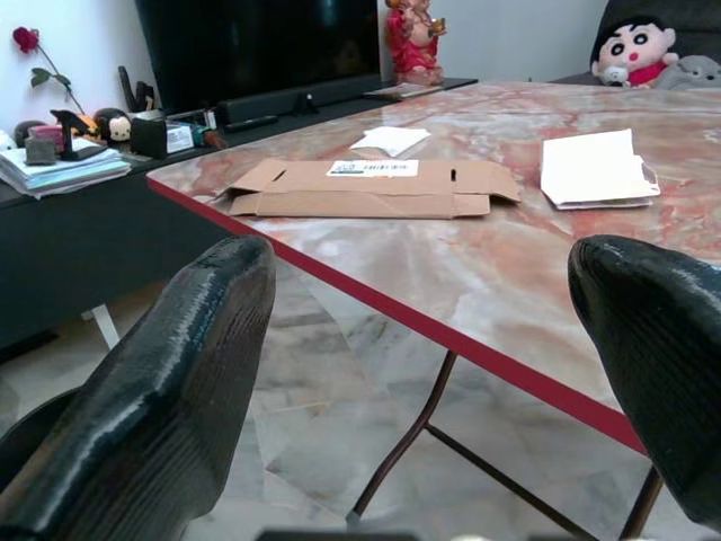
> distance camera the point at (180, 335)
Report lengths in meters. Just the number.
0.06
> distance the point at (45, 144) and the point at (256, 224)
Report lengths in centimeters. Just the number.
91
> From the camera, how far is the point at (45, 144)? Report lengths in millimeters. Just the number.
1058
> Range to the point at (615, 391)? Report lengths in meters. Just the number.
0.09
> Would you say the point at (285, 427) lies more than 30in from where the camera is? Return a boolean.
True
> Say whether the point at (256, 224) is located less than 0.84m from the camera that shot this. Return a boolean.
True
